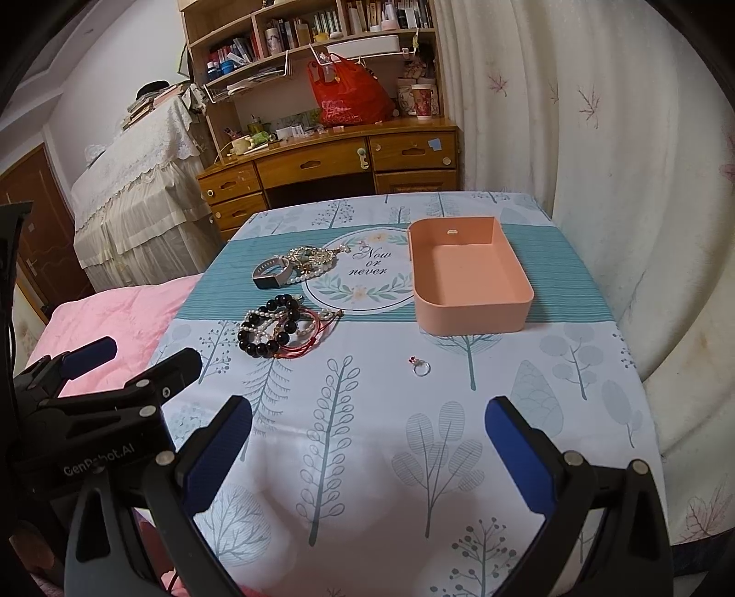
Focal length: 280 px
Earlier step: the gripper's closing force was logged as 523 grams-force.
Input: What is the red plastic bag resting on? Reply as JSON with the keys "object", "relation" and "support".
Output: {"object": "red plastic bag", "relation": "on", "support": "wooden desk"}
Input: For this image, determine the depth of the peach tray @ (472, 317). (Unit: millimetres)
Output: 268 mm
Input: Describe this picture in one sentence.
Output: Gripper jaws reach over a table with a leaf-and-tree patterned cloth that holds some jewellery and an open container, with a wooden desk and shelves behind it.
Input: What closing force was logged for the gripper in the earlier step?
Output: 523 grams-force
